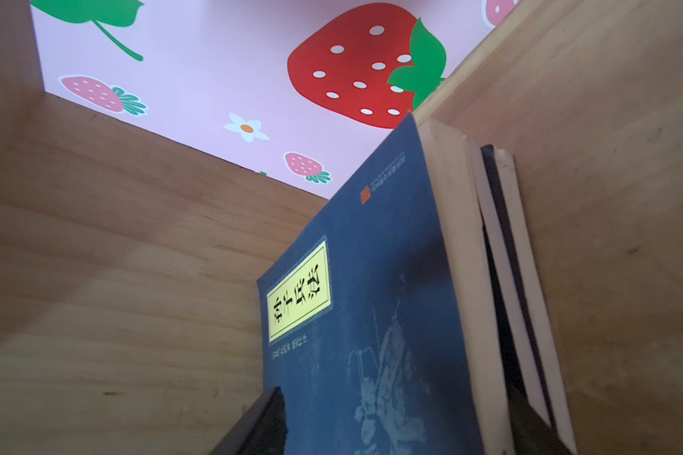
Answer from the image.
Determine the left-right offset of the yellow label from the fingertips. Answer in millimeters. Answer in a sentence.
My estimate is 48 mm to the left.
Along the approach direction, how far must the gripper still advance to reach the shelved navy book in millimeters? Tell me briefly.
21 mm from the fingertips.
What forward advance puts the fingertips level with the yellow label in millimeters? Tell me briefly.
Still 74 mm.
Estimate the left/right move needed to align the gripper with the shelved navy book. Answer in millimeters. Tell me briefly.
Estimate: 10 mm to the left.
